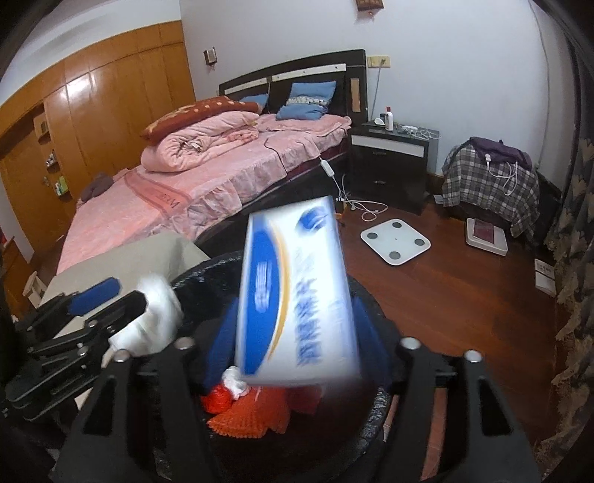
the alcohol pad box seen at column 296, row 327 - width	0.052 meters
